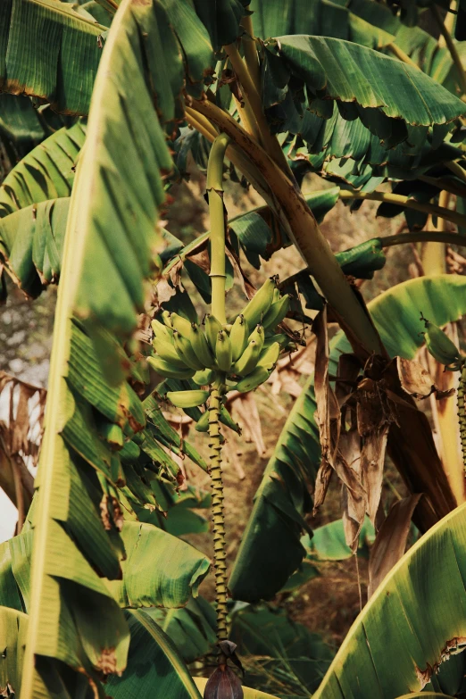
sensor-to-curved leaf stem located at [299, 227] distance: 3.23 m.
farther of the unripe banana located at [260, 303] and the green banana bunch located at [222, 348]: The unripe banana.
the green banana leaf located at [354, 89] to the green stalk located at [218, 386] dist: 0.96 m.
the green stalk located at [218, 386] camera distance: 2.49 m.
